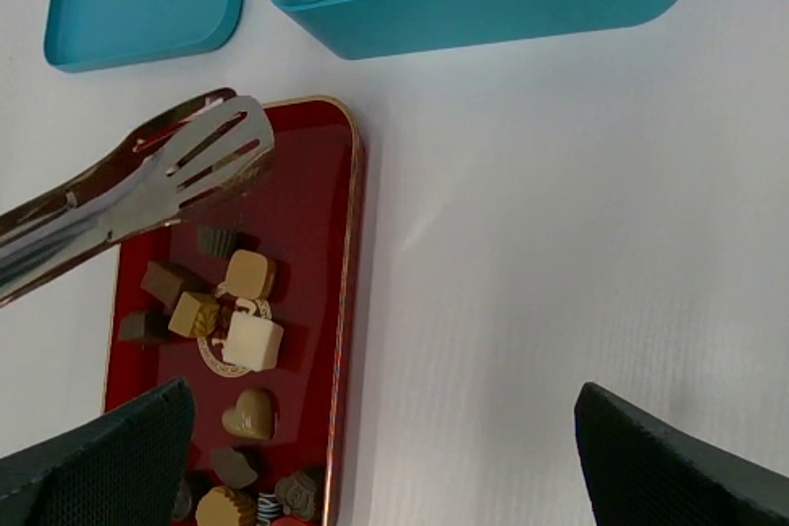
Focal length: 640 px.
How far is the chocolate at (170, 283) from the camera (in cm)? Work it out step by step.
True span ≈ 2.3 cm
Opposite edges: (157, 298), (185, 268)
Span in the image = sqrt((185 - 157)^2 + (298 - 268)^2) = 41 px
Distance from the camera = focal length * true span / span in the image = 640 * 2.3 / 41 = 35.9 cm
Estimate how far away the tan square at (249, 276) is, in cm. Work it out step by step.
True span ≈ 2.5 cm
Opposite edges: (244, 298), (256, 253)
Span in the image = sqrt((256 - 244)^2 + (298 - 253)^2) = 47 px
Distance from the camera = focal length * true span / span in the image = 640 * 2.5 / 47 = 34.0 cm
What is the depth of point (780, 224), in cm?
23.4
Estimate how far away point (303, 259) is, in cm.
33.7
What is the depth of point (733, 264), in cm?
24.0
